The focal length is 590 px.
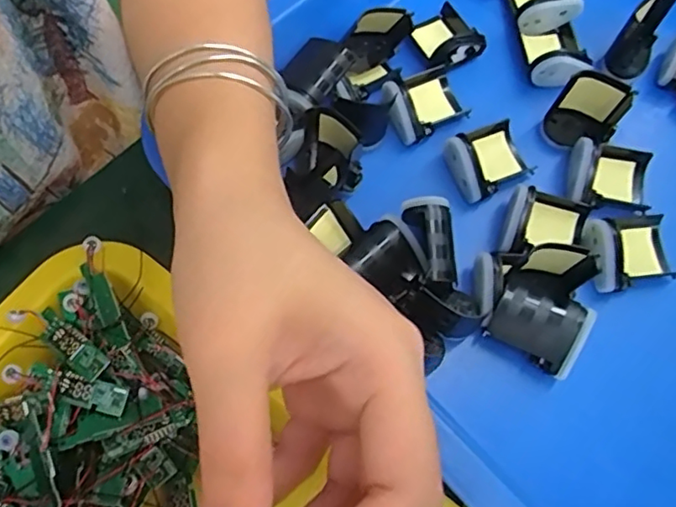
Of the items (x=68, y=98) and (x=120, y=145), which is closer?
(x=68, y=98)

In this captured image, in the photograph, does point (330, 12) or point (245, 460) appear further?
point (330, 12)

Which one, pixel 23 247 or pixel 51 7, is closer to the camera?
pixel 51 7

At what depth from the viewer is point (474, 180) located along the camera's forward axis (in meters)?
0.301

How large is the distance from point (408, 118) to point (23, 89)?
0.184m

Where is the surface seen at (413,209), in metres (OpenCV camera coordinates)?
(0.035, -0.021, 0.276)

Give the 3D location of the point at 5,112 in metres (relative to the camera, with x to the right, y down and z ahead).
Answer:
(-0.139, -0.059, 0.239)

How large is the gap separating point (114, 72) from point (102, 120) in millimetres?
51

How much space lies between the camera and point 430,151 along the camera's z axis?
322 millimetres

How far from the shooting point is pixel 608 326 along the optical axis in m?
0.315

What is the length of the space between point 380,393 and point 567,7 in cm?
28.2

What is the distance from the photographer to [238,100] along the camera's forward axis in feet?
0.676

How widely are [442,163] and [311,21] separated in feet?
0.412

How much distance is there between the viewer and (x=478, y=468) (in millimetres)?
234

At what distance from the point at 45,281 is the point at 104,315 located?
0.030 m

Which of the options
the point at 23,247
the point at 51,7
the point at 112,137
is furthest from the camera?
the point at 112,137

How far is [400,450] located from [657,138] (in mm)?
289

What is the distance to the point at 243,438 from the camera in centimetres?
14.4

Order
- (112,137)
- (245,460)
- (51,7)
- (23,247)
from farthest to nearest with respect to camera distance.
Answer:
(112,137)
(23,247)
(51,7)
(245,460)

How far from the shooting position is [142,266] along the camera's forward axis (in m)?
0.263

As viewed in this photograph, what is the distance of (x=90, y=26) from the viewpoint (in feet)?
0.849

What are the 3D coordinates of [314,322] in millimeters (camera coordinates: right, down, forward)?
(-6, 18, 153)

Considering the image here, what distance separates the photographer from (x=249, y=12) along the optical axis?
25.1 centimetres
